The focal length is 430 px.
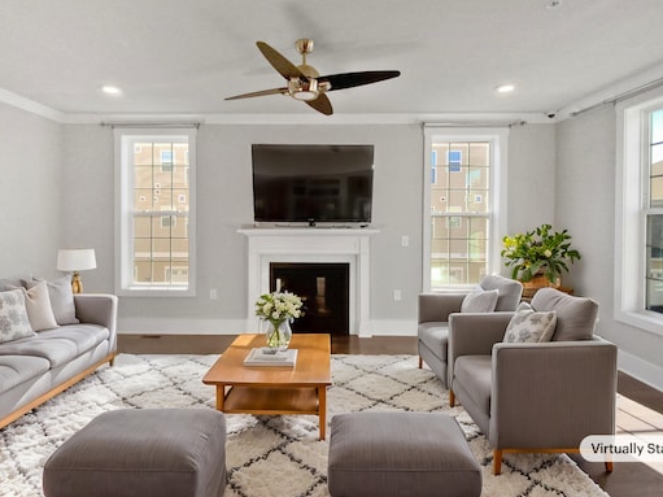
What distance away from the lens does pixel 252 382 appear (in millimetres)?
2592

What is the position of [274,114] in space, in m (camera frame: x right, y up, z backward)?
(-0.68, 1.58, -5.01)

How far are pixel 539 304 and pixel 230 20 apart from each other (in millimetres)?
2779

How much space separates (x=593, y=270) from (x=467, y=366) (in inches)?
99.7

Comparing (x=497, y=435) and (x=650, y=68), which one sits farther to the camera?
(x=650, y=68)

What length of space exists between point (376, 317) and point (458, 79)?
278 cm

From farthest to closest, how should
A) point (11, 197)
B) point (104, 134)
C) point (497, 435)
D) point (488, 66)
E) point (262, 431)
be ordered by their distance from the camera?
point (104, 134) > point (11, 197) > point (488, 66) > point (262, 431) > point (497, 435)

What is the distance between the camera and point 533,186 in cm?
522

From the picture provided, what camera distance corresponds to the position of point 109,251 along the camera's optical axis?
16.7ft

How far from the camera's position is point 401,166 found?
515cm

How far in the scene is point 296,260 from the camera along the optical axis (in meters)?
5.18

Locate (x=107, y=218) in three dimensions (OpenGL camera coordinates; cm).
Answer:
(-270, 36, -509)

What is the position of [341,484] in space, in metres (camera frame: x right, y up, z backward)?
(0.04, -0.91, -1.74)

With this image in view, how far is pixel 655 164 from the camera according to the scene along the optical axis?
13.0ft

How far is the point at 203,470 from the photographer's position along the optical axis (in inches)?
68.8

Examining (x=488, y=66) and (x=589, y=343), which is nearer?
(x=589, y=343)

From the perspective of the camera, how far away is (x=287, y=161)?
4972mm

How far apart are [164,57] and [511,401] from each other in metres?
3.32

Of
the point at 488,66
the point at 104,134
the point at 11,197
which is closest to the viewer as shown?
the point at 488,66

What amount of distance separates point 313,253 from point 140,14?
123 inches

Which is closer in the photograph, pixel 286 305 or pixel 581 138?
pixel 286 305

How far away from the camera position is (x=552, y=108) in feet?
15.9

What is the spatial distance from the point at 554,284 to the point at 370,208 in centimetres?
211
